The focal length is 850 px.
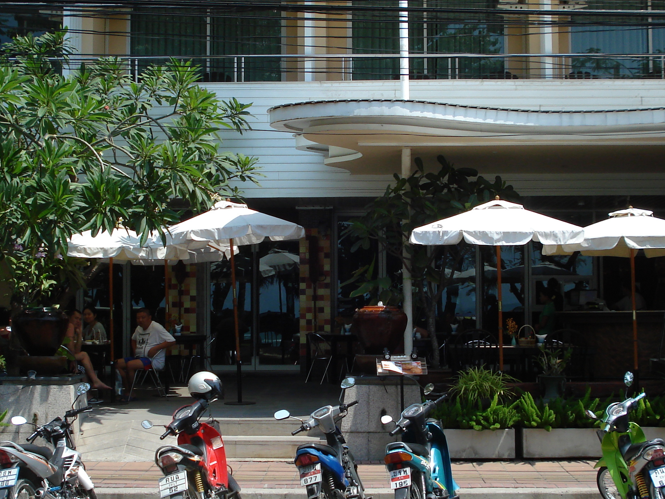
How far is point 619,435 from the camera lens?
25.0 feet

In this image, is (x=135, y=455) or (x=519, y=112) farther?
(x=519, y=112)

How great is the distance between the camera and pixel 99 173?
10.3 m

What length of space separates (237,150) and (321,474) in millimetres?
8903

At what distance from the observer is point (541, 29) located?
14791mm

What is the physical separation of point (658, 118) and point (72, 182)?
813 cm

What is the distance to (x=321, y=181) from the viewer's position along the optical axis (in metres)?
14.9

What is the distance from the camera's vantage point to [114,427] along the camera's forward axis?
10767 mm

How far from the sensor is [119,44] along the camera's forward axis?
16.0 m

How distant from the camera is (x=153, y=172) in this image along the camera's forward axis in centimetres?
1082

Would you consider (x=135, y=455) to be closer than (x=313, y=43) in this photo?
Yes

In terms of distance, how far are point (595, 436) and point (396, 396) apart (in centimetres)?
228

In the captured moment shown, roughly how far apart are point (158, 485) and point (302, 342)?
8219 mm

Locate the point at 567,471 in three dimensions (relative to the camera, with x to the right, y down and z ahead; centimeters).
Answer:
(251, 237, 907)

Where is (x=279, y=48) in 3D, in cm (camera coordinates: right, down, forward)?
(-99, -373, 1575)

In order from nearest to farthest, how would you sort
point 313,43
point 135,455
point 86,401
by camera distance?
1. point 86,401
2. point 135,455
3. point 313,43

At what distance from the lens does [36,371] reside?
425 inches

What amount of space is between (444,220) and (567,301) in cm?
674

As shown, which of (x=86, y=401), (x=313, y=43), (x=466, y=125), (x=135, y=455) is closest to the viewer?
(x=86, y=401)

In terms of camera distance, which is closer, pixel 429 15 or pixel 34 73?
pixel 34 73

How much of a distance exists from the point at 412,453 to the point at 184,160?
18.8 ft

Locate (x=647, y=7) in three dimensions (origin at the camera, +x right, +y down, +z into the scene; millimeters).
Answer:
(5739, -4407, 15436)

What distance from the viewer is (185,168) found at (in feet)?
36.2
